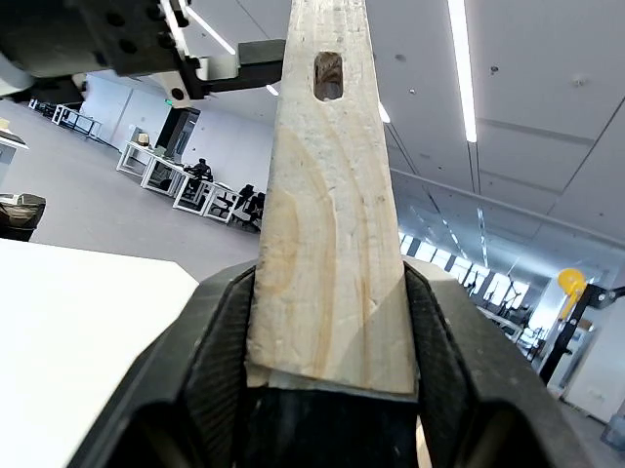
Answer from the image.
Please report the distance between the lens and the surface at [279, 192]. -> approx. 8.9cm
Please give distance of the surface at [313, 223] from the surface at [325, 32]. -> approx. 7.9cm
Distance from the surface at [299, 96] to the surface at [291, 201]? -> approx. 4.0cm
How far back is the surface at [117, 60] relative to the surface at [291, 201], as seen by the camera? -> approx. 4.0cm
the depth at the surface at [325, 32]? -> approx. 11.2cm
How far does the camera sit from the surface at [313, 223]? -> approx. 8.5cm
